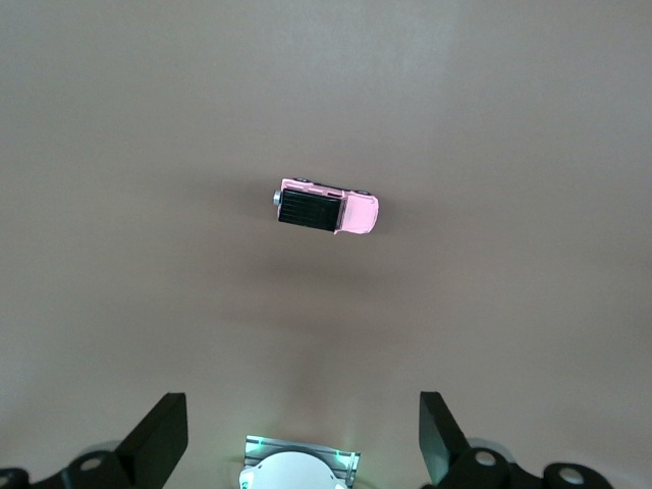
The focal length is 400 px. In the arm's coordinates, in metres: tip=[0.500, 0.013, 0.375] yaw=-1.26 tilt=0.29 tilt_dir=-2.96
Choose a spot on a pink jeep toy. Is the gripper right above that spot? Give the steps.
Pink jeep toy: pixel (309, 204)
Going straight down, the gripper lands at: (330, 199)
Error right in the picture ≈ -0.025 m
Error up in the picture ≈ -0.005 m
Picture right, in the arm's axes = (cos(yaw), sin(yaw)) = (cos(-1.26), sin(-1.26)) = (0.306, -0.952)
Picture up, in the arm's axes = (-sin(yaw), cos(yaw)) = (0.952, 0.306)
Move = error right × picture right + error up × picture up = -0.025 × (0.306, -0.952) + (-0.005) × (0.952, 0.306) = (-0.012, 0.022) m
Goal = tip + move = (0.500, 0.013) + (-0.012, 0.022) = (0.488, 0.035) m
Distance to move = √((-0.012)² + 0.022²) = 0.025 m
Lined up (within 0.02 m)? 0.025 ≥ 0.02, so no
